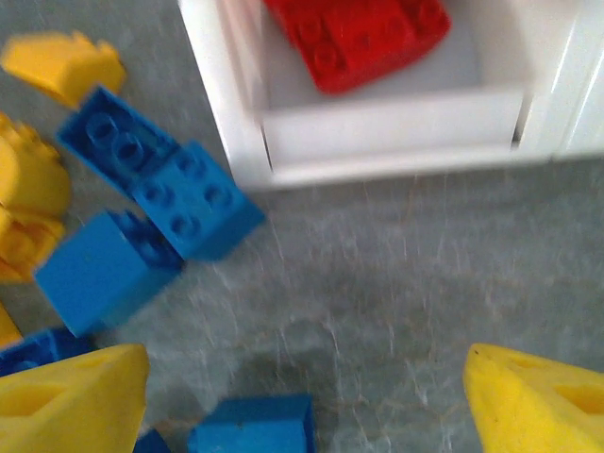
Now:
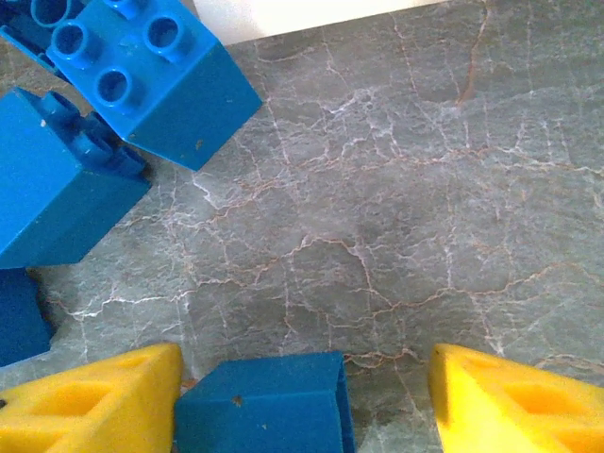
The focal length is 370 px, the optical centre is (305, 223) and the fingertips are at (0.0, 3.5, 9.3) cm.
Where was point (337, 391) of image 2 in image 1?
[304, 421]
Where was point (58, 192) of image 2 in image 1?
[130, 283]
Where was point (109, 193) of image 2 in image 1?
[157, 280]
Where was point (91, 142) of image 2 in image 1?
[151, 248]
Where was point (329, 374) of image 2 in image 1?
[301, 409]
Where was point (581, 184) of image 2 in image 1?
[478, 285]
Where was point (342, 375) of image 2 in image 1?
[309, 410]
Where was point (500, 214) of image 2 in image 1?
[426, 303]
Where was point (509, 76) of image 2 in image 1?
[432, 211]
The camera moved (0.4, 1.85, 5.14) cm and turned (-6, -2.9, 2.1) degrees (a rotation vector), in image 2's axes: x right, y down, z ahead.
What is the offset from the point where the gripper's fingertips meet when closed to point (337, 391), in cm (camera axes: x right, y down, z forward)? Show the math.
Match in image 1: (304, 421)
Lens distortion: too large to triangulate
Depth by eye ≈ 8.8 cm
Right of the camera = (x - centre x) × depth / focal length = (337 - 305) × 8.8 / 370 = 0.8 cm
Down from the camera = (y - centre y) × depth / focal length = (391 - 223) × 8.8 / 370 = 4.0 cm
Offset = (right, down, depth) - fingertips = (0.8, 4.0, 8.8) - (0.0, 3.5, 9.3) = (0.8, 0.5, -0.5) cm
Between the fingers? yes
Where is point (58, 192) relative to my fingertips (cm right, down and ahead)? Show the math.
Match in image 1: (130, 283)
Lens distortion: small
With the camera's turn undone = (130, 283) rotated by (6, 2.9, -2.1) degrees = (156, 249)
Disparity in x = 156 - 58 = 98 px
Pixels from centre = 156 - 305 = -149 px
Depth = (focal length × move right - pixels from centre × move ahead) / disparity = (370 × 0.4 - (-149) × 5.14) / 98 = (148 - (-765.86)) / 98 = 913.86 / 98 = 9.3 cm
Right of the camera = (x - centre x) × depth / focal length = (58 - 305) × 9.3 / 370 = -6.2 cm
Down from the camera = (y - centre y) × depth / focal length = (192 - 223) × 9.3 / 370 = -0.8 cm
Offset = (right, down, depth) - fingertips = (-6.2, -0.8, 9.3) - (0.0, 3.5, 9.3) = (-6.2, -4.3, 0.0) cm
Between the fingers? no
